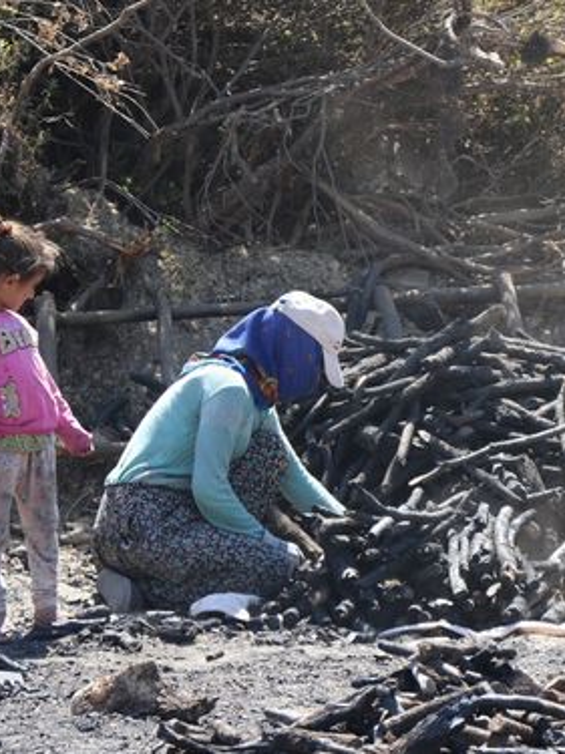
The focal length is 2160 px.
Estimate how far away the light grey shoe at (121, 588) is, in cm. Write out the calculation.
Opposite edges: (118, 573), (118, 614)
Real size across the view ≈ 17.5 cm
Size in the image = 614 - 573 = 41 px
Depth = focal length × real size / size in the image = 2160 × 17.5 / 41 = 922.0 cm
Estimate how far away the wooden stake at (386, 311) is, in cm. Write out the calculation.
Opposite edges: (381, 283), (391, 338)
Real size across the view ≈ 31.4 cm
Size in the image = √((391 - 381)² + (338 - 283)²) = 56 px
Depth = focal length × real size / size in the image = 2160 × 31.4 / 56 = 1211.1 cm
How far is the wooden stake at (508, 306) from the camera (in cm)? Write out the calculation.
Opposite edges: (501, 270), (517, 334)
Real size across the view ≈ 37.9 cm
Size in the image = √((517 - 501)² + (334 - 270)²) = 66 px
Depth = focal length × real size / size in the image = 2160 × 37.9 / 66 = 1240.4 cm
